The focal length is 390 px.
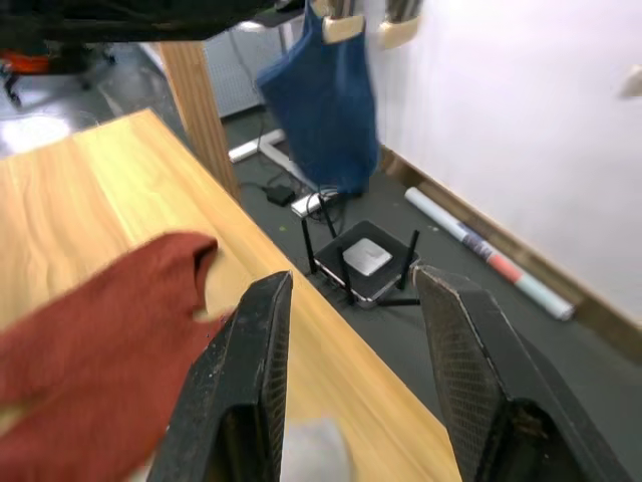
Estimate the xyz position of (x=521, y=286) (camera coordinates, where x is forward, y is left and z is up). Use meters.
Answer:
(0.976, -0.502, -0.122)

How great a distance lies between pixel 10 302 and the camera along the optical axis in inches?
12.01

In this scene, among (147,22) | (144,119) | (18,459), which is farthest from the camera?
(144,119)

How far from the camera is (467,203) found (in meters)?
1.120

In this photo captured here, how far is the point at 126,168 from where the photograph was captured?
0.428 m

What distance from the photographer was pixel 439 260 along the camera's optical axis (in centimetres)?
107.0

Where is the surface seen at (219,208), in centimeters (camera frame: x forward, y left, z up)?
(36.5, 9.5, 2.7)

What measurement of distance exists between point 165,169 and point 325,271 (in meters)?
0.686

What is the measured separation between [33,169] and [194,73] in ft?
0.695

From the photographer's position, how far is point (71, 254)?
338mm

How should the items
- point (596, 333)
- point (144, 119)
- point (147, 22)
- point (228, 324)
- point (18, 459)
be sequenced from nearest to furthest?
point (228, 324) → point (147, 22) → point (18, 459) → point (144, 119) → point (596, 333)

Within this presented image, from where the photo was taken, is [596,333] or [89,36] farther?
[596,333]

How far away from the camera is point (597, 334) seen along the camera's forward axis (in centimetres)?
89.2

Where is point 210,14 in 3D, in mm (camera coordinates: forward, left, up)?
(126, 36, 72)

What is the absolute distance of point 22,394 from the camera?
0.803ft

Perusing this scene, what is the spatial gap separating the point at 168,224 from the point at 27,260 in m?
0.122

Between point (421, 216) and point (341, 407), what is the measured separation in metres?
1.029

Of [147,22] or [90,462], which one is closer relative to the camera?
[147,22]

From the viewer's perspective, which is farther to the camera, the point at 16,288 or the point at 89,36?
the point at 16,288

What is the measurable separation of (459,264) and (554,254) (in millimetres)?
224

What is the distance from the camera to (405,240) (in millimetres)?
1132

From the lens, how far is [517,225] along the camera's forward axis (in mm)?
1001

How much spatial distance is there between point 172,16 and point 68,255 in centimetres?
28.7
